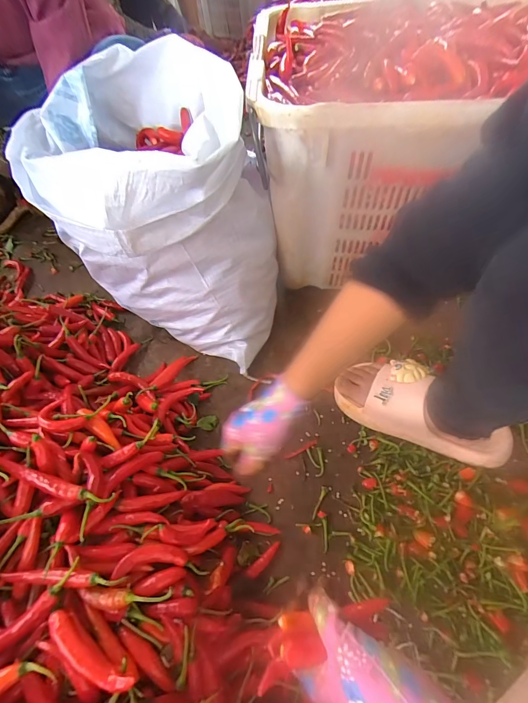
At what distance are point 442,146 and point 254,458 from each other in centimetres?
46.3

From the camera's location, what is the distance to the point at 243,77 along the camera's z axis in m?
1.393

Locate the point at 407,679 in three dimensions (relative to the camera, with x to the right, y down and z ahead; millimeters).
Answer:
(104, 239, 255)

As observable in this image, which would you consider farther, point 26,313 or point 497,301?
point 26,313

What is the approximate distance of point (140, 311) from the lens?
61.5 cm

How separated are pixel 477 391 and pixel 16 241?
1.041 meters

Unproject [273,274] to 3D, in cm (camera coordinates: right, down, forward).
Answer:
(1.7, -14.6, 64.4)

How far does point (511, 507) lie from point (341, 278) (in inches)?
18.05

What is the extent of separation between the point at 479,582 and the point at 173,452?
0.432 metres

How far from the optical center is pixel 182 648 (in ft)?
1.196

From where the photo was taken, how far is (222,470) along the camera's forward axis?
529 millimetres

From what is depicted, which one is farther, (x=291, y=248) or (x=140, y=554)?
(x=291, y=248)

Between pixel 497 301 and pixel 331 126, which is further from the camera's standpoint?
pixel 331 126

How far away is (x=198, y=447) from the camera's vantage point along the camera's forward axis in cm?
56.1

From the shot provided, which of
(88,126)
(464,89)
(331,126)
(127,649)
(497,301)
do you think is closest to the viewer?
(497,301)

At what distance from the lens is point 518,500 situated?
483 millimetres

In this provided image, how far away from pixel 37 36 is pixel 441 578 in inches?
42.18

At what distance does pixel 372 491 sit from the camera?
1.667 feet

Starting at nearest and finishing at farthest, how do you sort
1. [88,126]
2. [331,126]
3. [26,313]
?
[331,126]
[88,126]
[26,313]

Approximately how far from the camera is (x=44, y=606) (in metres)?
0.343

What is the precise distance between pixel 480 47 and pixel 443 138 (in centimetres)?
21.5

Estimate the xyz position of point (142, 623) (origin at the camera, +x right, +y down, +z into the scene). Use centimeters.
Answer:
(-12.7, 28.5, 36.3)

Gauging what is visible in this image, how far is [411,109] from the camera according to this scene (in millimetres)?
409
